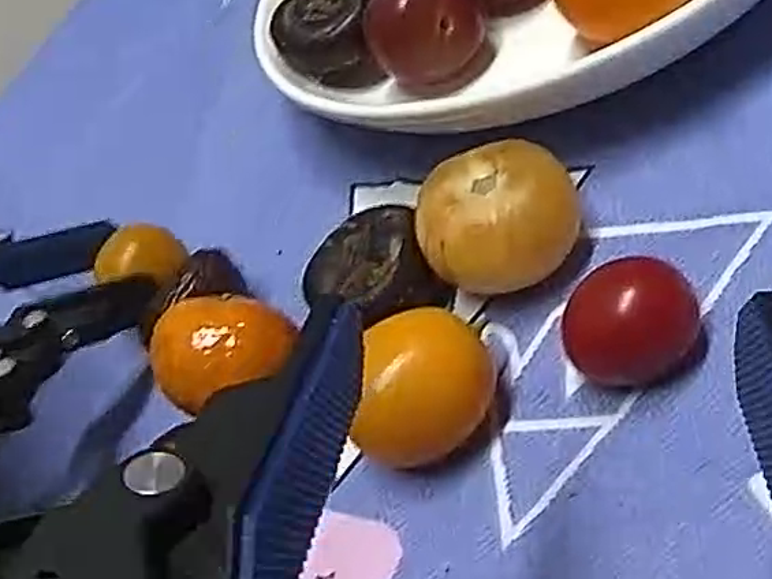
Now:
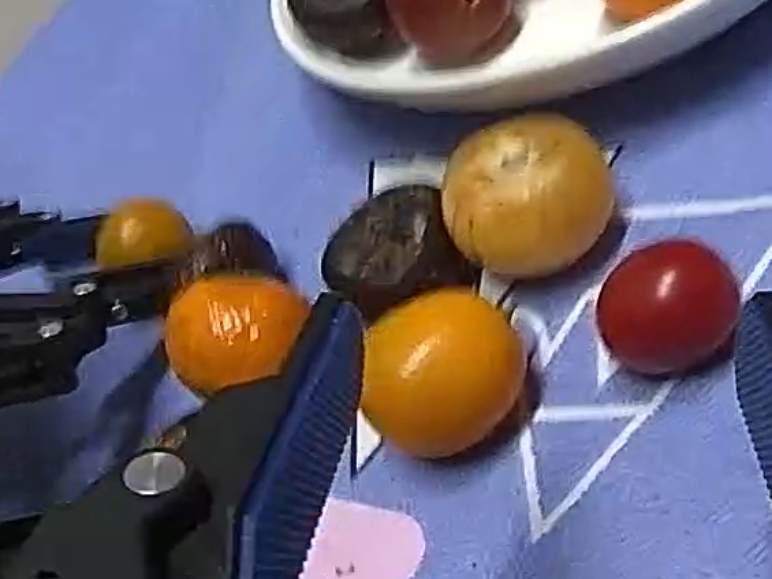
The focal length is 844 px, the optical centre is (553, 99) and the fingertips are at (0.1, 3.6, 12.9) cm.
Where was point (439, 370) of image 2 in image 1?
[414, 384]
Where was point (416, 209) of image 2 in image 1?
[391, 231]
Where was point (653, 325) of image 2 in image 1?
[615, 340]
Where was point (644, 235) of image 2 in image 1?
[609, 253]
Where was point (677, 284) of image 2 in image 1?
[637, 301]
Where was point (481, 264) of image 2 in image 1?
[455, 282]
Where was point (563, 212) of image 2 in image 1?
[530, 234]
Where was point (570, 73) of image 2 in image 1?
[541, 96]
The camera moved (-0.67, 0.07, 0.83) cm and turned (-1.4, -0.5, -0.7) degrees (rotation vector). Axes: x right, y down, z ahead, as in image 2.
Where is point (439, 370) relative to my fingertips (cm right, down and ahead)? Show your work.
In image 1: (414, 384)
Lens distortion: too large to triangulate
Depth ≈ 17.4 cm
Right of the camera ≈ -2.5 cm
Down from the camera ≈ 5.9 cm
From the fingertips = (right, down, depth) - fingertips = (-2.5, 5.9, 17.4) - (0.1, 3.6, 12.9) = (-2.6, 2.3, 4.5) cm
Is that point where the fingertips would close? no
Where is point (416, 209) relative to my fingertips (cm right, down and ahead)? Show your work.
In image 1: (391, 231)
Lens distortion: too large to triangulate
Depth ≈ 22.3 cm
Right of the camera = (x - centre x) × depth / focal length = (416 - 553) × 22.3 / 844 = -3.6 cm
Down from the camera = (y - centre y) × depth / focal length = (209 - 99) × 22.3 / 844 = 2.9 cm
From the fingertips = (right, down, depth) - fingertips = (-3.6, 2.9, 22.3) - (0.1, 3.6, 12.9) = (-3.7, -0.7, 9.4) cm
Is that point where the fingertips would close? no
